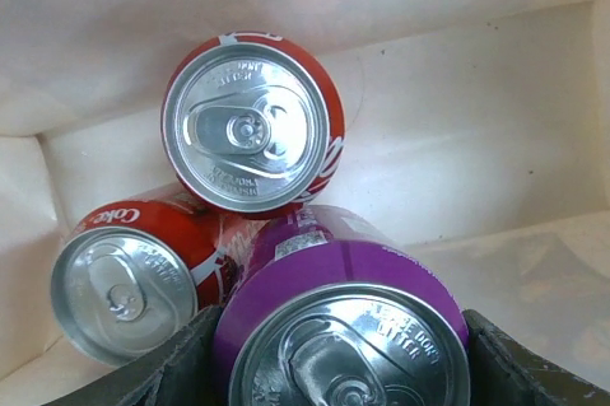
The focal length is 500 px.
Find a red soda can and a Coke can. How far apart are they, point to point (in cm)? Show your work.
Red soda can: pixel (148, 260), depth: about 16.5 cm
Coke can: pixel (252, 119), depth: about 16.0 cm
Offset across the image: about 5.8 cm
Depth offset = 16.5 - 16.0 = 0.5 cm
Total distance = sqrt(offset across the image^2 + depth offset^2) = sqrt(5.8^2 + 0.5^2) = 5.8 cm
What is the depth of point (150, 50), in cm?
21.7
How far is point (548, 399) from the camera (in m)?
0.08
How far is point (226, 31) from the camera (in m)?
0.22
